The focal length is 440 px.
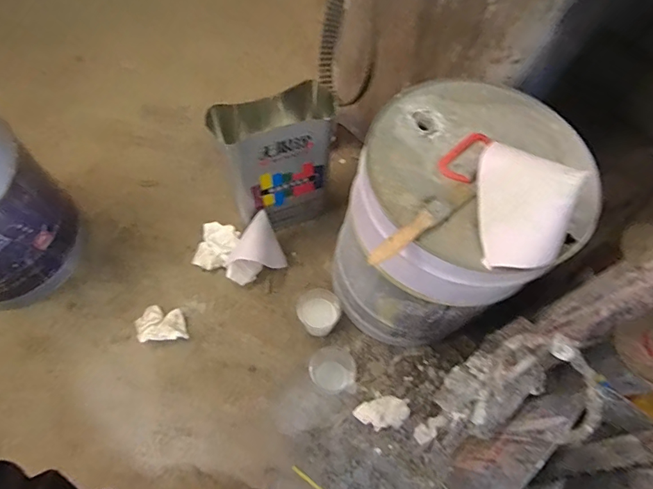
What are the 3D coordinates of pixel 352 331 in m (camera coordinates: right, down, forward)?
(0.045, 0.153, 0.768)

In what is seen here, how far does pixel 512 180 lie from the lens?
0.452 metres

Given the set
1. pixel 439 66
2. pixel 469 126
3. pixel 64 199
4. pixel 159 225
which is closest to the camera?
pixel 469 126

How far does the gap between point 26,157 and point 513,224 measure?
2.264ft

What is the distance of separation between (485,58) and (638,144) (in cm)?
50.0

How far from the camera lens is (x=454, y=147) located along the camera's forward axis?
0.529 m

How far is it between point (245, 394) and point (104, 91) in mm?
783

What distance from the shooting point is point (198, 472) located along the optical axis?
660mm

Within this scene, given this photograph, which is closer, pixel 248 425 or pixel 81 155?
pixel 248 425

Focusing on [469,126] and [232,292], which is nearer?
[469,126]

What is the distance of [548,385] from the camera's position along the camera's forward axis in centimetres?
59.2

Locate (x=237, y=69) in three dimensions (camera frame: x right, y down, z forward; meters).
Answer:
(-0.218, -0.424, 1.059)

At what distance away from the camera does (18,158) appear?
2.057 feet

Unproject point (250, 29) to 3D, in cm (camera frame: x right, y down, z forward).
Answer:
(-19.4, -54.3, 110.7)

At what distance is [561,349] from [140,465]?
2.016 feet

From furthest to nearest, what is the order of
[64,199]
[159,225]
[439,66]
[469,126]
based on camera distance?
[159,225] > [64,199] > [439,66] > [469,126]

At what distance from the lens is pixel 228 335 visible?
2.483 ft

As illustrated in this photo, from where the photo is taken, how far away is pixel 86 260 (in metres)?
0.794

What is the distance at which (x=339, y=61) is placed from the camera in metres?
0.782

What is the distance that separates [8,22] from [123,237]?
27.50 inches

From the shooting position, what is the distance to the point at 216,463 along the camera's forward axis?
2.190 ft

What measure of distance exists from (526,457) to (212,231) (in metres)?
0.593

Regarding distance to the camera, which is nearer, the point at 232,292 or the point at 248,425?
the point at 248,425
